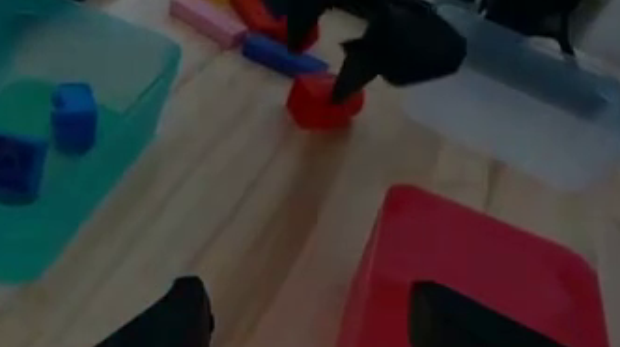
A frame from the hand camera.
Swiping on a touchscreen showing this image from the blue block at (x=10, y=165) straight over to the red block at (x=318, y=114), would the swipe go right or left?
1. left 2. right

2

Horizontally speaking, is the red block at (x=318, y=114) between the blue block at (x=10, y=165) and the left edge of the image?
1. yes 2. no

2

